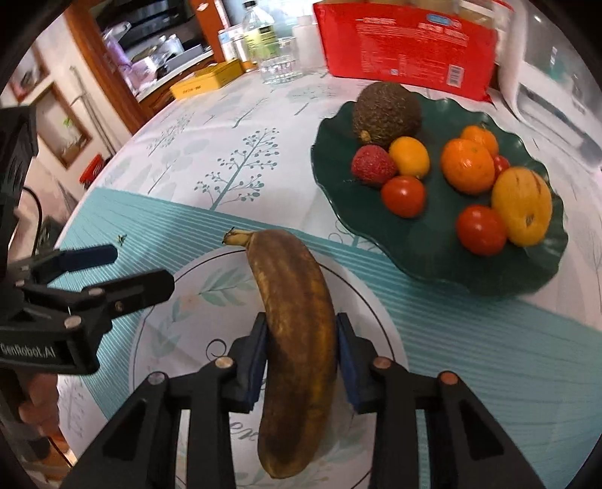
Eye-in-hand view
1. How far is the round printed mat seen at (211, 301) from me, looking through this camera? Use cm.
15.0 cm.
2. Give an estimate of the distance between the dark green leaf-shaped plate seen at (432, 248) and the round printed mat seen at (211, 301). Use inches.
6.0 in.
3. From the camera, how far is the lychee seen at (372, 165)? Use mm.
145 mm.
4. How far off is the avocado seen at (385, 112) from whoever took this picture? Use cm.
14.4 cm.
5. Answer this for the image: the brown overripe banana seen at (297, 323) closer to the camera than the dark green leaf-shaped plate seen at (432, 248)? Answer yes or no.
Yes.
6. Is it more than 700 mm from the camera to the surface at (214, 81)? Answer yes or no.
No.
